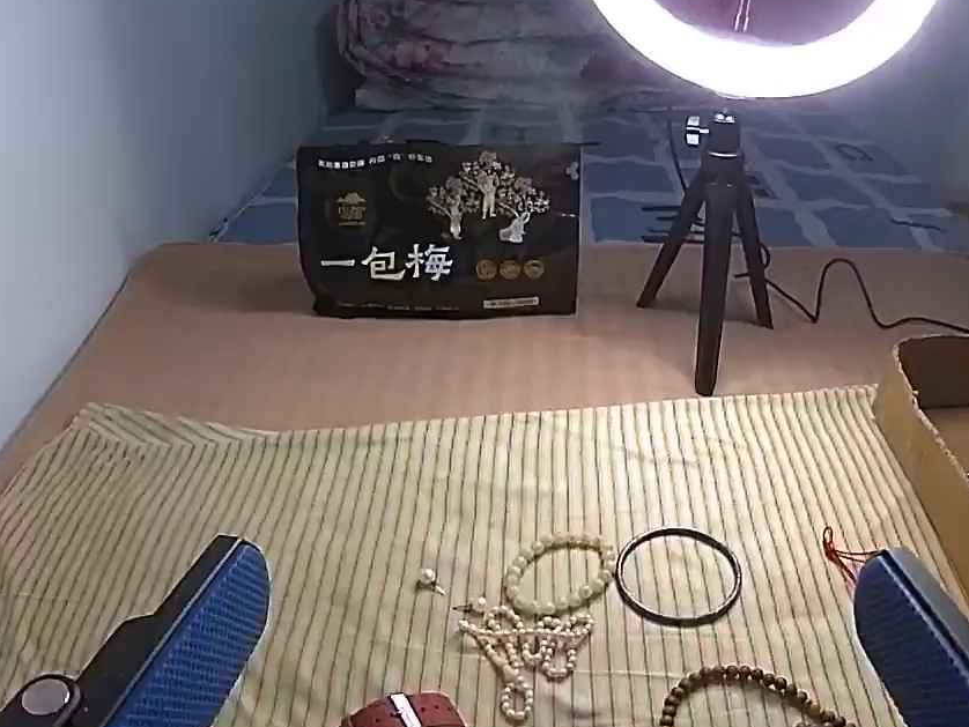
Q1. Going by the photo, to move the black bag at x=438, y=228 to where the striped cloth at x=275, y=494 is, would you go right or left?
A1. left

Q2. Is the 100 millimeters finger gap too small to fit the black bag at x=438, y=228? (yes/no)
A2. yes

Q3. If the robot picked up the black bag at x=438, y=228 and carried it over to the striped cloth at x=275, y=494, would it move up or down in the image?
A3. down

